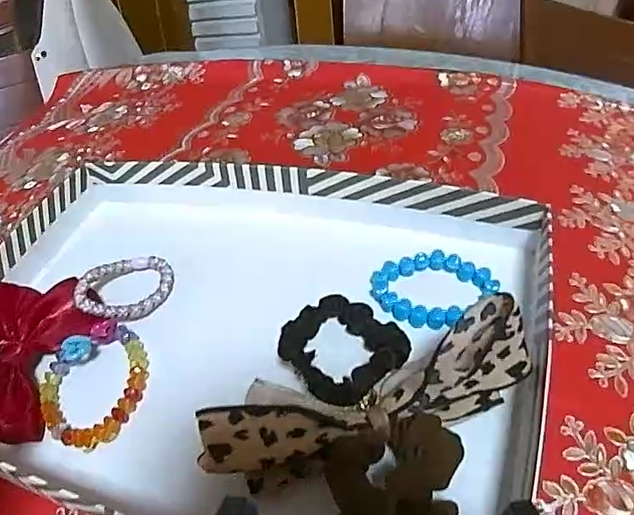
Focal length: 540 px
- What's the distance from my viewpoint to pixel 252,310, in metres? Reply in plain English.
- Along the camera's viewing axis, pixel 252,310 is 0.291 metres out.
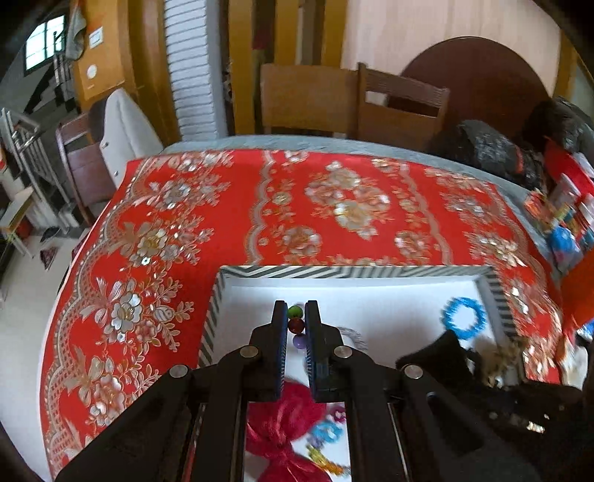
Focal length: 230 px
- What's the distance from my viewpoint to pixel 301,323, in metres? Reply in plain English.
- Along the camera's viewing axis, pixel 301,323 is 0.119 metres out.
